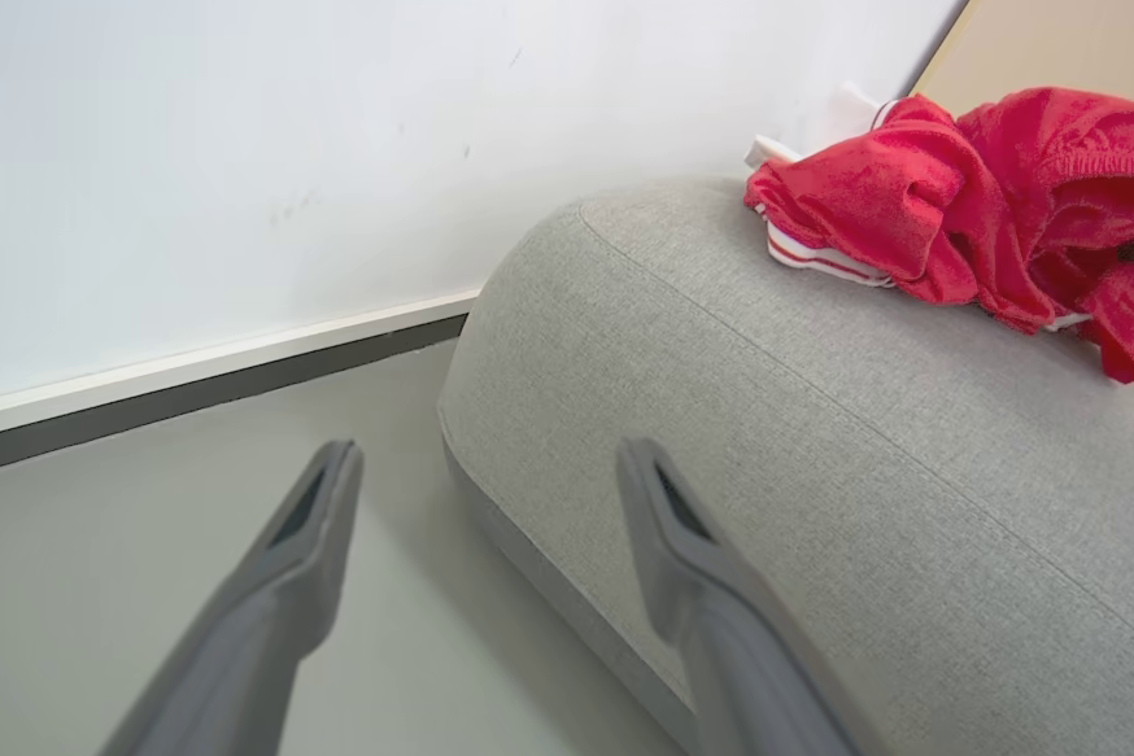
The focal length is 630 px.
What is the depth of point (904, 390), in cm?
33.9
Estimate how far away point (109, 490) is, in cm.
53.8
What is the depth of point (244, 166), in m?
0.50
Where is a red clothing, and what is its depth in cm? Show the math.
Location: (984, 202)
Endpoints: (944, 304), (1032, 89)
Size in the image = √((1032 − 944)² + (304 − 89)²) = 232 px
True size ≈ 12.1 cm
Distance = focal length × true size ÷ size in the image = 630 × 12.1 ÷ 232 = 32.9 cm
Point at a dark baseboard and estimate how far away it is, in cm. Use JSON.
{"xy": [66, 433], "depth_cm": 54.6}
